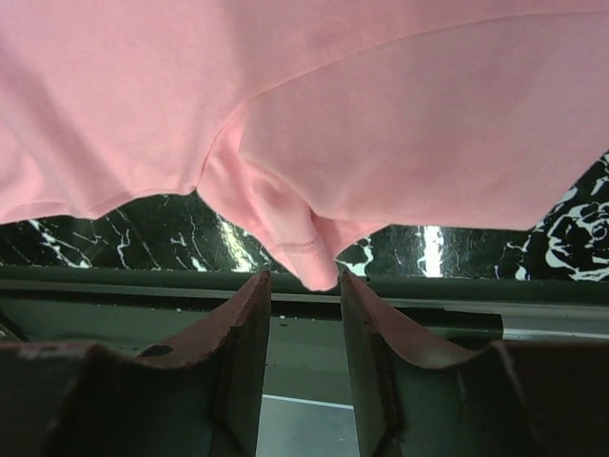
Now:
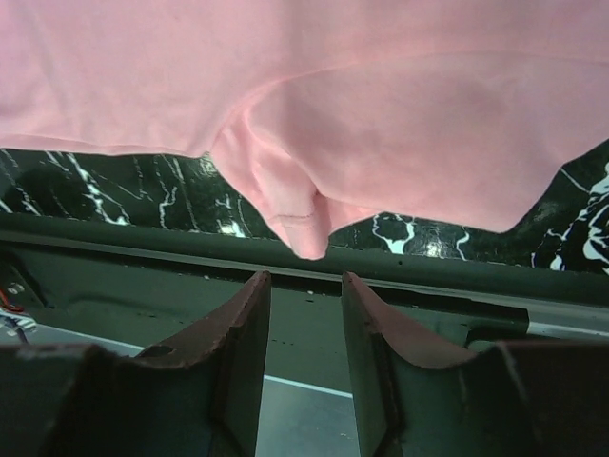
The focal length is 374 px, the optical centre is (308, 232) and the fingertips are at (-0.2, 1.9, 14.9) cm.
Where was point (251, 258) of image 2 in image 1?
[220, 286]
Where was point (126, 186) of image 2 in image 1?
[79, 232]
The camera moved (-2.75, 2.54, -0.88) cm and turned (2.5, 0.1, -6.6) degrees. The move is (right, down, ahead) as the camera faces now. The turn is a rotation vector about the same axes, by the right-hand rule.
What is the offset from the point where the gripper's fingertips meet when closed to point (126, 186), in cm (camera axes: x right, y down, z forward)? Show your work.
In image 1: (79, 232)
Lens distortion: small
Without the rotation = (79, 232) rotated by (-2.5, -0.1, 6.6) degrees = (79, 222)
Shift in x = 79 - 126 = -47 px
Pixels from centre = 79 - 308 = -229 px
Depth = (focal length · move right - pixels from centre · move ahead) / shift = (374 · (-2.75) - (-229) · (-0.88)) / (-47) = (-1028.5 - 201.52) / (-47) = -1230.02 / (-47) = 26.2 cm
Right of the camera ≈ -12.9 cm
Down from the camera ≈ -3.3 cm
Offset = (right, down, depth) - fingertips = (-12.9, -3.3, 26.2) - (-0.2, 1.9, 14.9) = (-12.7, -5.2, 11.3) cm
Would the fingertips close on that exact spot? no
